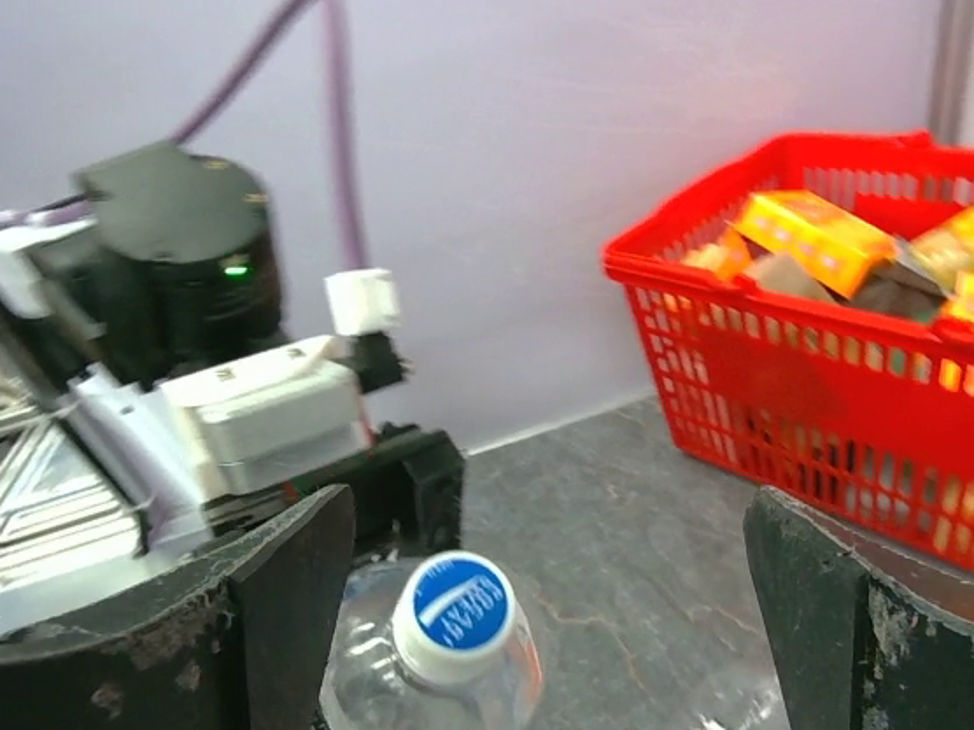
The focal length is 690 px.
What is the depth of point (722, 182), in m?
0.684
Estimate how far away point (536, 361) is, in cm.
83.9
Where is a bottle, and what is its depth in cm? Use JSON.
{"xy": [433, 674], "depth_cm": 17.9}
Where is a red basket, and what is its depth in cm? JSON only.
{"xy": [939, 436], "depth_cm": 47.3}
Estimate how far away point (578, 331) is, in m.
0.830
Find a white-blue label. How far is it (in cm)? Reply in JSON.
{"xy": [461, 603], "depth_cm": 18.0}
